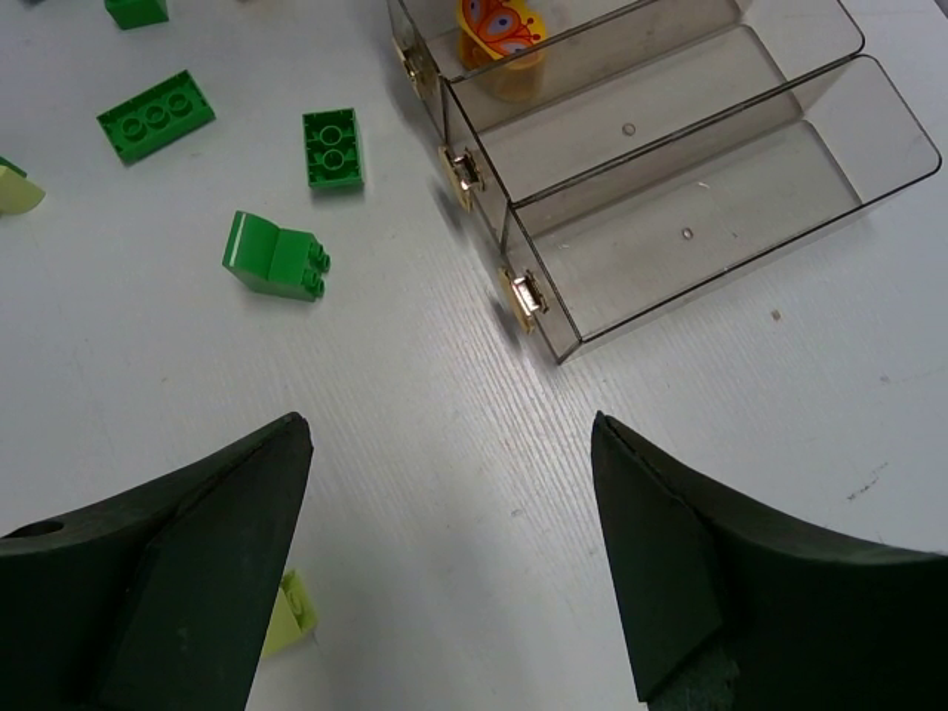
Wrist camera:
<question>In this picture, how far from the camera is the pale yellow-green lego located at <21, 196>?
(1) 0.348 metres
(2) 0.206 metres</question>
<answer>1</answer>
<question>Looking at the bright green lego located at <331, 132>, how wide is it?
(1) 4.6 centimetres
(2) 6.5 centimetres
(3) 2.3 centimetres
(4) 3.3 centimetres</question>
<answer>4</answer>
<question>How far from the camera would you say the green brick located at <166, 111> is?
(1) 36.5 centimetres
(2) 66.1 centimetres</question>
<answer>1</answer>
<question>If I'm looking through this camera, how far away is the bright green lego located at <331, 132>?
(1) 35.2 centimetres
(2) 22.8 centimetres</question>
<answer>1</answer>
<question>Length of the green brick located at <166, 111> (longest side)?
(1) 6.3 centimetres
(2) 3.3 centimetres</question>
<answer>1</answer>
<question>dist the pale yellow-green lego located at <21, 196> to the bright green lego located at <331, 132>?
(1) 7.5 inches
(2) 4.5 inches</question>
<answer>1</answer>
